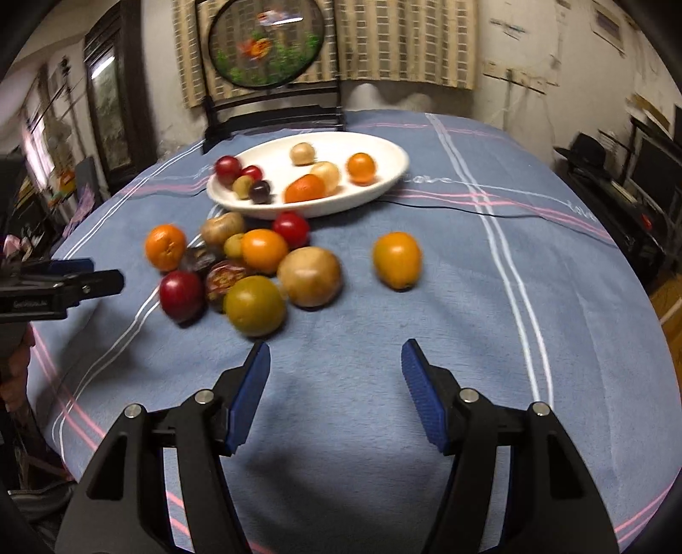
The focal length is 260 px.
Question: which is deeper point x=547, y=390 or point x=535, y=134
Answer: point x=535, y=134

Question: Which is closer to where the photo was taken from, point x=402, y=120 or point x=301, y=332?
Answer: point x=301, y=332

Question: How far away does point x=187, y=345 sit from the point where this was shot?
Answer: roughly 16.2 centimetres

